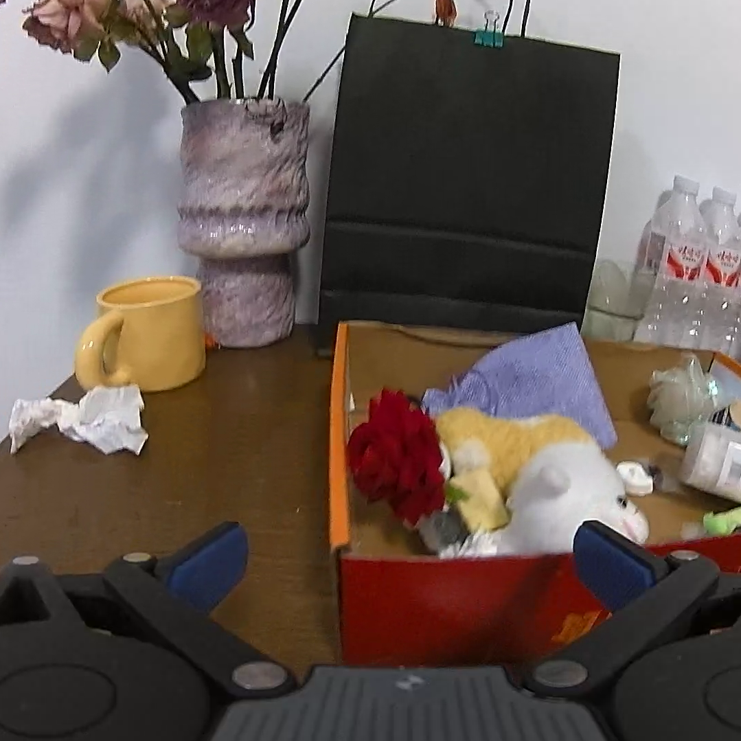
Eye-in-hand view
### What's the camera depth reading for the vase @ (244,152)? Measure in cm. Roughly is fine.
Approximately 39cm.

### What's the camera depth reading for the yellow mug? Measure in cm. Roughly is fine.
Approximately 37cm.

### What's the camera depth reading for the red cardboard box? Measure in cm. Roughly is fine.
Approximately 17cm.

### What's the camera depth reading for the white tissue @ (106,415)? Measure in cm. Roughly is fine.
Approximately 32cm.

